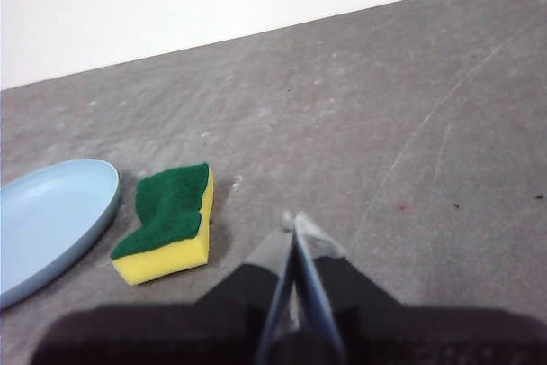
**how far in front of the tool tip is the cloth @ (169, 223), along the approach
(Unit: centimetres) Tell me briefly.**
To be level with the cloth @ (169, 223), the gripper must still advance 15.1 centimeters.

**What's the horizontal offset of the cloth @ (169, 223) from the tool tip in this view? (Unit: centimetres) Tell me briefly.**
Lining my fingers up with the cloth @ (169, 223) takes a sideways move of 9.4 centimeters left.

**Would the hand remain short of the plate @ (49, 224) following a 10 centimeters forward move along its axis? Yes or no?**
Yes.

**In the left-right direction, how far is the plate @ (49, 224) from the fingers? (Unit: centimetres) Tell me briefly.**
The lateral move that lines the hand up with the plate @ (49, 224) is 24.2 centimeters left.

